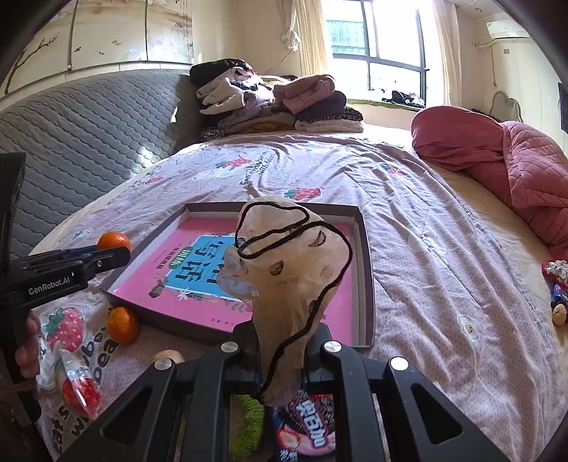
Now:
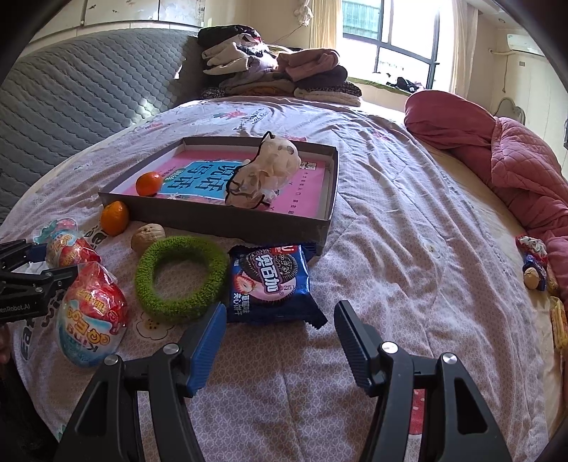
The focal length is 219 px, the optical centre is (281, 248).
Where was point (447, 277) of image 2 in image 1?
[484, 356]
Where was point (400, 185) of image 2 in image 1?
[430, 241]
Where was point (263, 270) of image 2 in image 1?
[307, 420]
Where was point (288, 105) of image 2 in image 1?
[292, 143]
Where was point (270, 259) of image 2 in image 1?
[312, 406]
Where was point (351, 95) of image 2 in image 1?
[353, 121]
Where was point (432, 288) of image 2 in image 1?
[470, 377]
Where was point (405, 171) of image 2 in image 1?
[430, 217]
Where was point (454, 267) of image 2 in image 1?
[491, 340]
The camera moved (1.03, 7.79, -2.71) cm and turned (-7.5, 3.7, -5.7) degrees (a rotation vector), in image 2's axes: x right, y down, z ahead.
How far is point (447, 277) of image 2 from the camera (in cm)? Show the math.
Same point in image 1: (484, 356)
Lens distortion: too large to triangulate
Depth by eye ≈ 17.5 cm
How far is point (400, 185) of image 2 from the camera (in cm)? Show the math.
Same point in image 1: (430, 241)
Lens distortion: too large to triangulate
Depth by eye ≈ 30.9 cm
